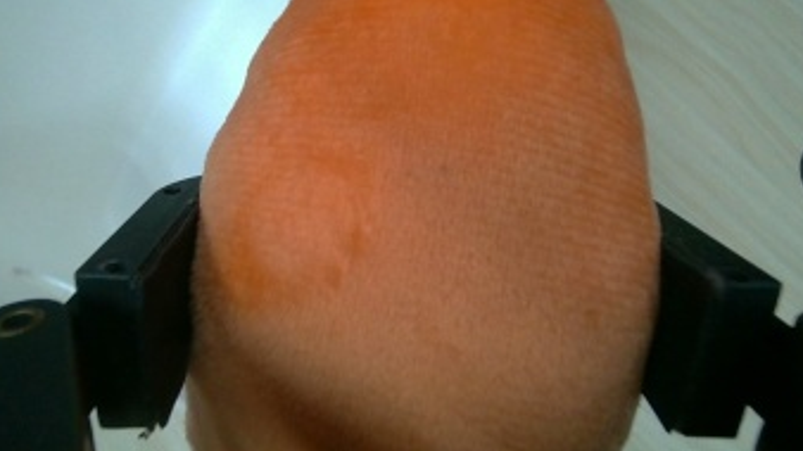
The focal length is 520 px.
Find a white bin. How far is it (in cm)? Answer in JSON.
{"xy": [55, 98], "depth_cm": 24.7}
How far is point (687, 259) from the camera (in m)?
0.070
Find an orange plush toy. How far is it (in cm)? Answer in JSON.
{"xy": [435, 193], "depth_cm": 6.7}
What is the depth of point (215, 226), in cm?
7.6
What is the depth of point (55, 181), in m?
0.258
